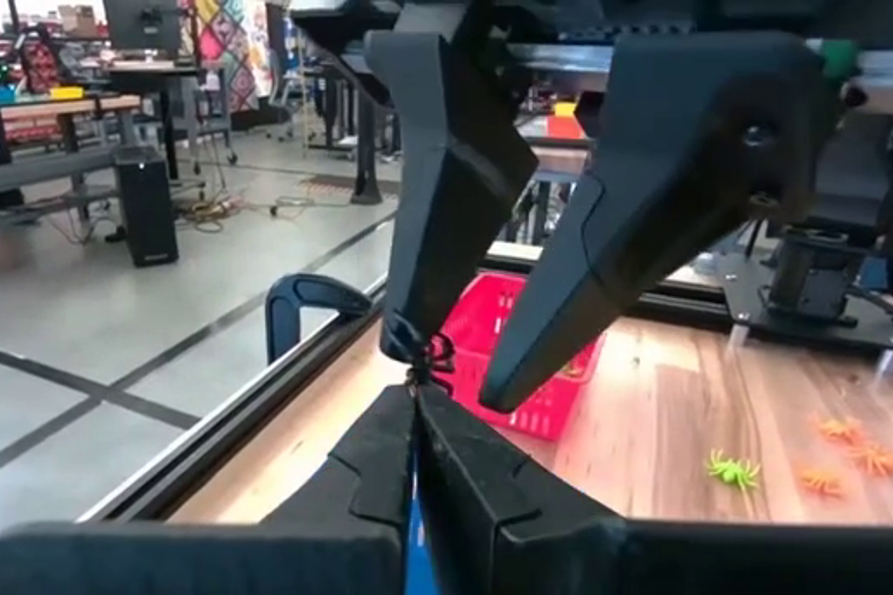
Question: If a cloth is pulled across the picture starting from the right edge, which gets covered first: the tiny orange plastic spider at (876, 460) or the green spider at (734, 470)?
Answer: the tiny orange plastic spider

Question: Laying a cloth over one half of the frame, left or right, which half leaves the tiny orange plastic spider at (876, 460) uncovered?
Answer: left

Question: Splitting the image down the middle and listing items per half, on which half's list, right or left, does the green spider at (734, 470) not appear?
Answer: left

